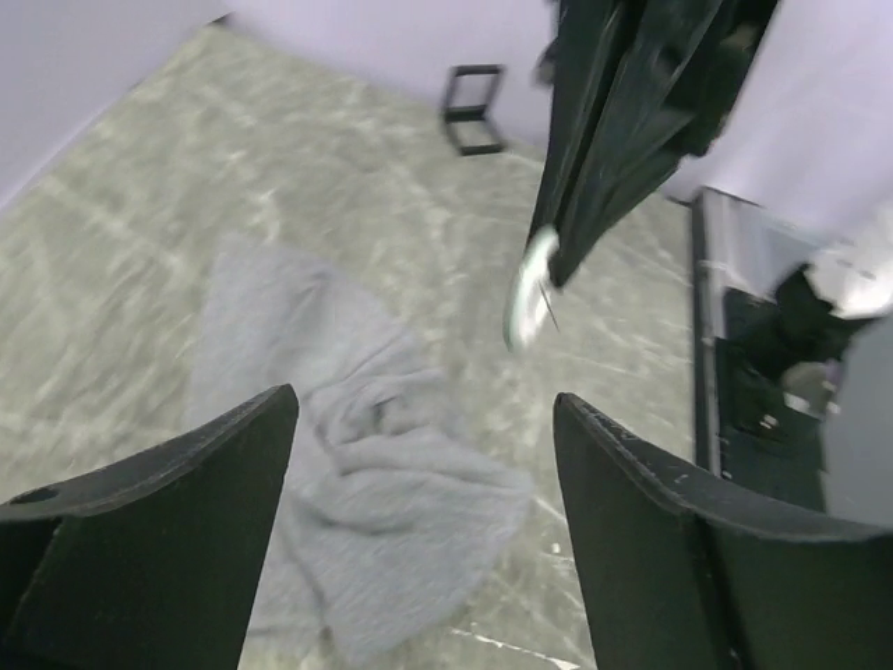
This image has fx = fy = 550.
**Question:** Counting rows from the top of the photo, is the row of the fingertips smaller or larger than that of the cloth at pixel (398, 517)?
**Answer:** smaller

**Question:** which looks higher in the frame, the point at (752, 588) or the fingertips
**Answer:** the fingertips

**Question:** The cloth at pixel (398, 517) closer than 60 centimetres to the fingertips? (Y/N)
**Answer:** Y

